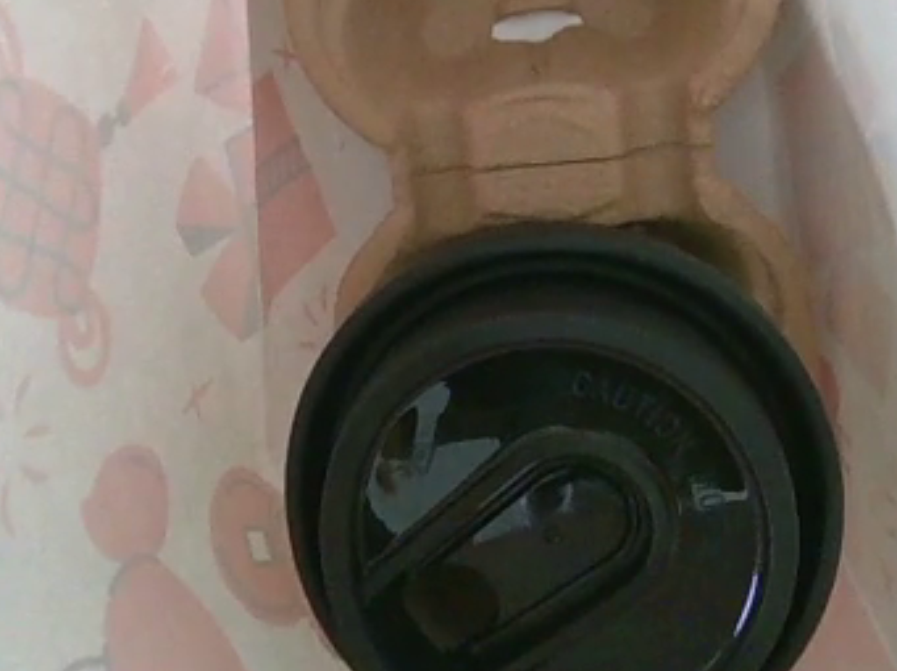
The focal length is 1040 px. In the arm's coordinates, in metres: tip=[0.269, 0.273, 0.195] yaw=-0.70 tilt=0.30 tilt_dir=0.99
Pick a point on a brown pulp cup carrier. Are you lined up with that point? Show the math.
Brown pulp cup carrier: pixel (522, 153)
Spot straight below the gripper: (486, 392)
Gap right in the image ≈ 0.007 m
Gap up in the image ≈ 0.028 m
Image right, in the arm's axes = (cos(yaw), sin(yaw)) = (cos(-0.70), sin(-0.70)) = (0.765, -0.644)
Image up, in the arm's axes = (-sin(yaw), cos(yaw)) = (0.644, 0.765)
Move = gap right × image right + gap up × image up = 0.007 × (0.765, -0.644) + 0.028 × (0.644, 0.765) = (0.023, 0.017) m
Goal = tip + move = (0.269, 0.273) + (0.023, 0.017) = (0.292, 0.290) m
Length of the move = √(0.023² + 0.017²) = 0.029 m
Lined up (within 0.02 m)? 0.029 ≥ 0.02, so no
